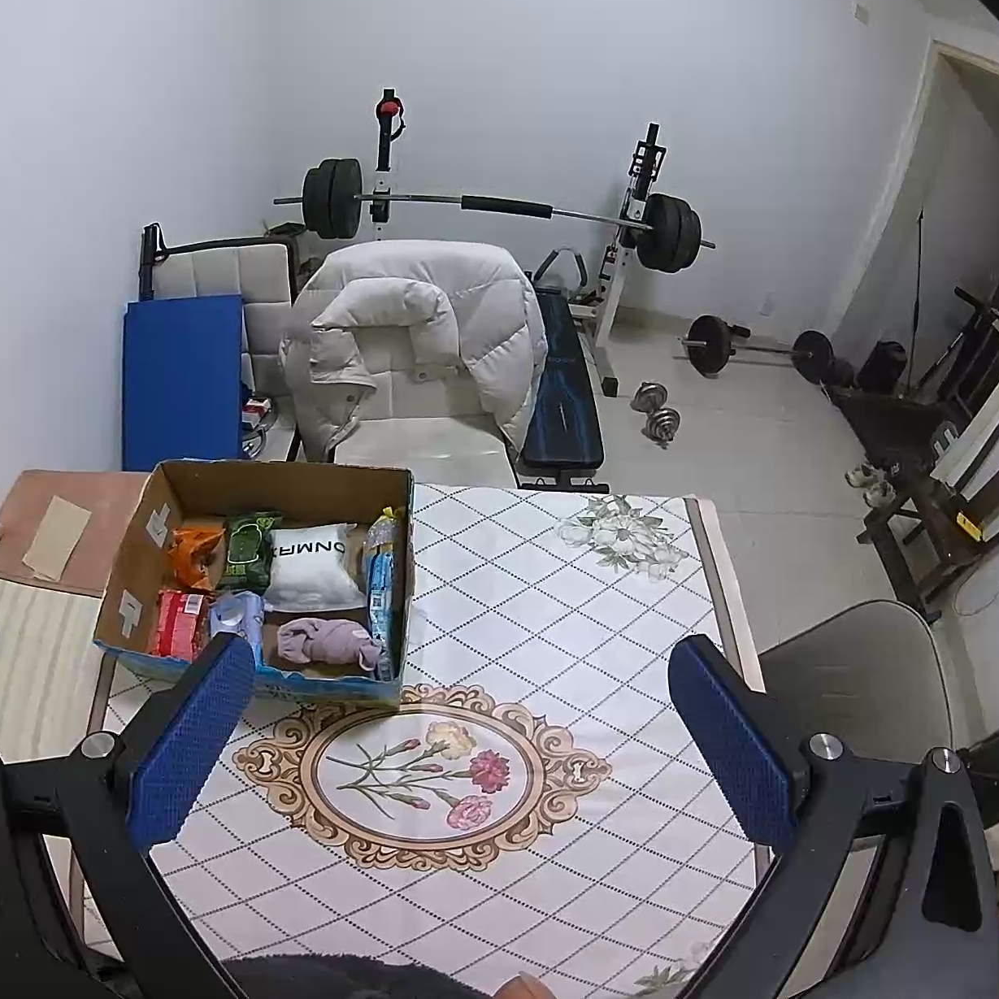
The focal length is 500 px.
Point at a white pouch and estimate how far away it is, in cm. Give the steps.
Location: (311, 567)
Edges: (308, 527), (316, 612)
Size in pixels = sqrt((316 - 308)^2 + (612 - 527)^2) = 85 px
Actual size ≈ 9.8 cm
Depth = focal length * actual size / size in pixels = 500 * 9.8 / 85 = 57.6 cm
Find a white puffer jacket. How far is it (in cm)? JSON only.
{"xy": [465, 307], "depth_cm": 100.8}
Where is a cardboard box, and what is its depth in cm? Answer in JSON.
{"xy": [185, 490], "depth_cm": 58.8}
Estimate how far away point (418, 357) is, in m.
1.09
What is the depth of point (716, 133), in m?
1.52
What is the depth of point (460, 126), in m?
1.60
